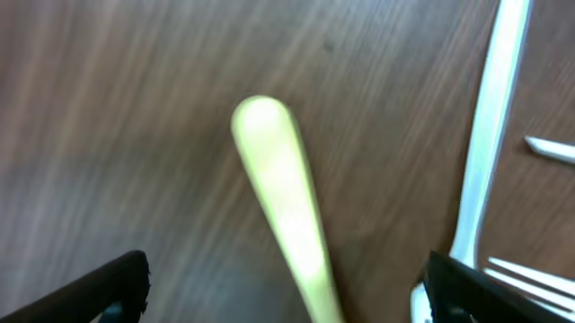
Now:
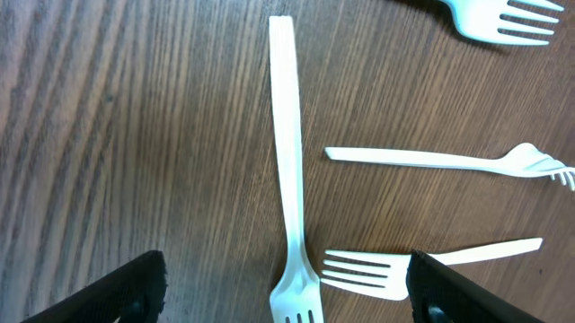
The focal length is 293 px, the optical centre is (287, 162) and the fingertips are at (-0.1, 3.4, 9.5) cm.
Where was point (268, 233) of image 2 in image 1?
[432, 216]
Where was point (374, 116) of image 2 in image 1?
out of view
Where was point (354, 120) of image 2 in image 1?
[571, 111]
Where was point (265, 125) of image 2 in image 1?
[466, 97]
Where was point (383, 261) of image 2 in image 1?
[571, 291]
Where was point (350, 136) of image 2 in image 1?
[561, 129]
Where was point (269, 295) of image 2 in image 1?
[410, 292]
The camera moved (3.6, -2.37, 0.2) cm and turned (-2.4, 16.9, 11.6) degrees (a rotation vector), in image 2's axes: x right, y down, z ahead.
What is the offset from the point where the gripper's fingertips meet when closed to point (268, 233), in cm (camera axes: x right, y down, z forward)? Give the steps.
In image 1: (432, 216)
Lens distortion: small
With the camera's turn undone = (432, 216) rotated by (2.4, -16.9, -11.6) degrees = (341, 180)
Disparity in x = 341 - 268 = 73 px
Pixels from centre = 341 - 287 = 54 px
Depth = (focal length * move right - pixels from centre * move ahead) / disparity = (293 * 3.6 - 54 * 0.2) / 73 = (1054.8 - 10.8) / 73 = 1044 / 73 = 14.3 cm
Right of the camera = (x - centre x) * depth / focal length = (268 - 287) * 14.3 / 293 = -0.9 cm
Down from the camera = (y - centre y) * depth / focal length = (233 - 162) * 14.3 / 293 = 3.5 cm
From the fingertips = (right, down, depth) - fingertips = (-0.9, 3.5, 14.3) - (-0.1, 3.4, 9.5) = (-0.8, 0.1, 4.8) cm
Would closing now pinch that exact spot? no
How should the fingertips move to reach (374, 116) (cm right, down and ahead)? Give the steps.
In image 1: out of view, so can't triangulate
Depth by eye ~ 13.9 cm
Right of the camera = (x - centre x) * depth / focal length = (374 - 287) * 13.9 / 293 = 4.1 cm
Down from the camera = (y - centre y) * depth / focal length = (116 - 162) * 13.9 / 293 = -2.2 cm
From the fingertips = (right, down, depth) - fingertips = (4.1, -2.2, 13.9) - (-0.1, 3.4, 9.5) = (4.2, -5.6, 4.4) cm
Would closing now pinch that exact spot? no
